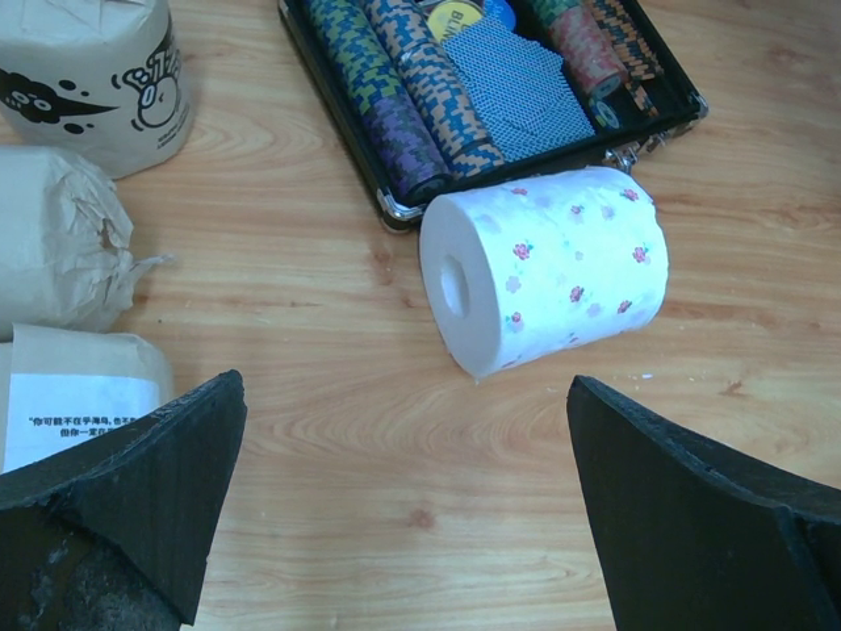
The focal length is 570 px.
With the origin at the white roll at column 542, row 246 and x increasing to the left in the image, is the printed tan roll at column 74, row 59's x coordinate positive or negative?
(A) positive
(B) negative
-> (A)
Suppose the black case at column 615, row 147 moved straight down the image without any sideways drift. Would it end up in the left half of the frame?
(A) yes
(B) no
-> (B)
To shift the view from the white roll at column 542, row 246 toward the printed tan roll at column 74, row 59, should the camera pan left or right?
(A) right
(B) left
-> (B)
